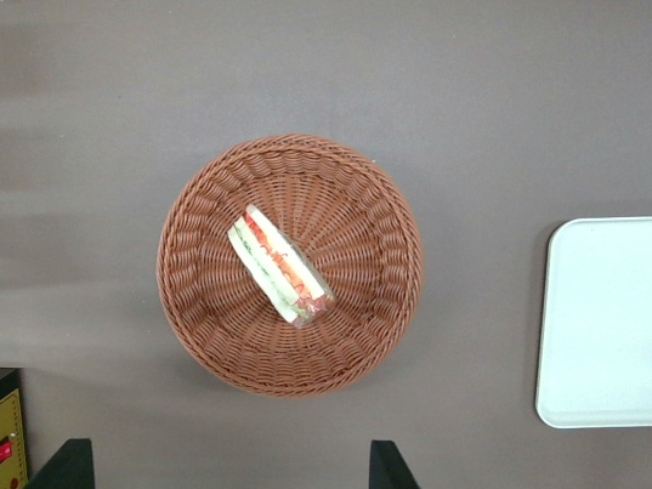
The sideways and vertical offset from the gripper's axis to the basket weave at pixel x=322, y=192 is 74 mm right and 107 mm up.
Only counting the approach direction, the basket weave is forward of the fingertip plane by 403 mm.
